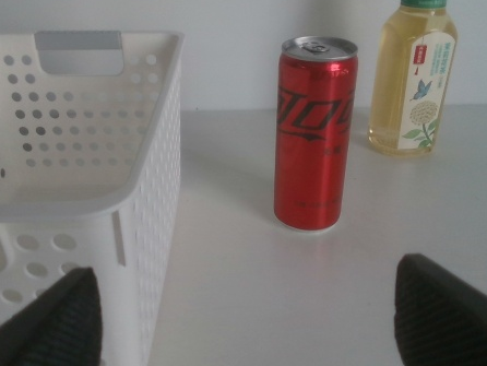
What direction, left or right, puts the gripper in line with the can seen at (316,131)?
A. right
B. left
A. right
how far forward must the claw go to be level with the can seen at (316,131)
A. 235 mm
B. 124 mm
A. 235 mm
